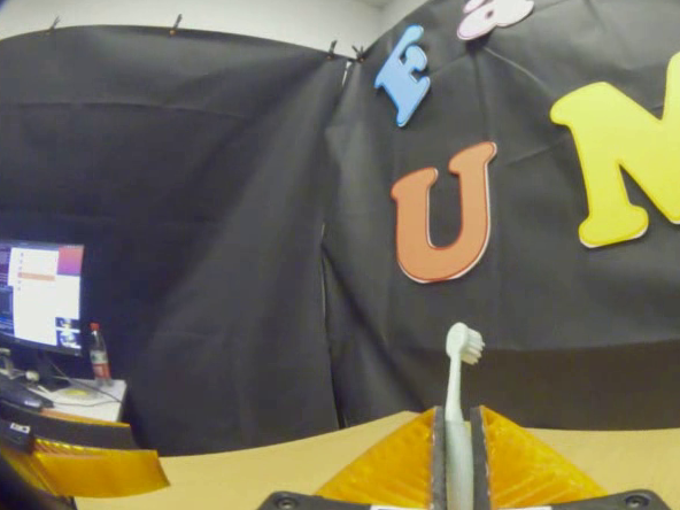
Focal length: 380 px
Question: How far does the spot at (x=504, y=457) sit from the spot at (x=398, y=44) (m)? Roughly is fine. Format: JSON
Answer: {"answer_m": 1.34}

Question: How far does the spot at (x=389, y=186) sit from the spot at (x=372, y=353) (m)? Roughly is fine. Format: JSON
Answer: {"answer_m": 0.50}

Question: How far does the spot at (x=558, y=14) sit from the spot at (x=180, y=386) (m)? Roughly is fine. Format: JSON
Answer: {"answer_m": 1.41}

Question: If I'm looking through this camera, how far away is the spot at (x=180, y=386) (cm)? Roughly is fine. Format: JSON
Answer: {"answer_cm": 93}

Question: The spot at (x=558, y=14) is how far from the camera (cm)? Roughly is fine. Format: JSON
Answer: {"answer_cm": 53}

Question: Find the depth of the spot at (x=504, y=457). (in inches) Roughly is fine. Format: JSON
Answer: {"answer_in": 4}

